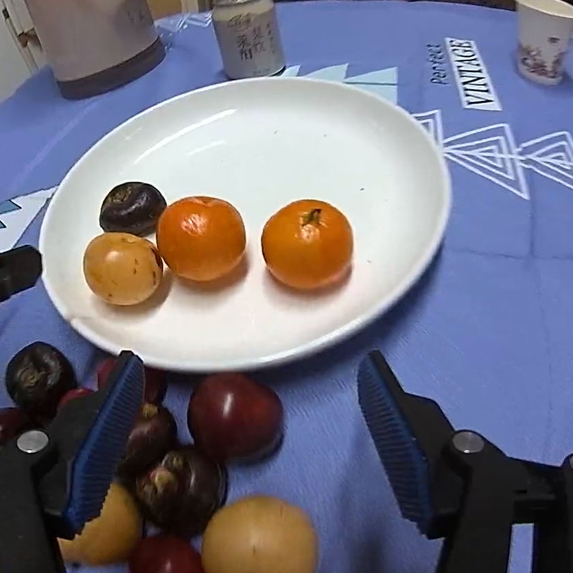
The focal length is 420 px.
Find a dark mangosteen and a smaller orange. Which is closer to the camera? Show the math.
Dark mangosteen: pixel (133, 208), depth ≈ 26.0 cm
Smaller orange: pixel (306, 243), depth ≈ 19.7 cm
Depths: 19.7 < 26.0
Closer: smaller orange
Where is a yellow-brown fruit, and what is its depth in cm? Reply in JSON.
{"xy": [123, 267], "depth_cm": 20.7}
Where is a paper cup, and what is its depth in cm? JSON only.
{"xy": [545, 40], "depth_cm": 29.4}
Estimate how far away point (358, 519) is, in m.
0.146
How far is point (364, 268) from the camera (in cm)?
22.1
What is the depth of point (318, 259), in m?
0.197
